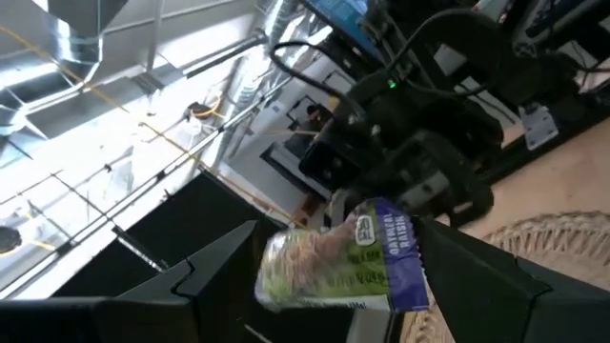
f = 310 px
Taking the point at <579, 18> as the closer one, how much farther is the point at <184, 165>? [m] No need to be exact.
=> roughly 3.4 m
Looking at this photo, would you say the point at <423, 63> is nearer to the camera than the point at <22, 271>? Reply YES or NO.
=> YES
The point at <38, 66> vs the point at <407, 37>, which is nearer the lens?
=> the point at <407, 37>
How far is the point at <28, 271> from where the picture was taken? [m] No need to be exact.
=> roughly 2.9 m
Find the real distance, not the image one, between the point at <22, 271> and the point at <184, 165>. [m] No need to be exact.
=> roughly 1.9 m
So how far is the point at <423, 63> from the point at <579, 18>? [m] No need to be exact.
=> roughly 0.6 m
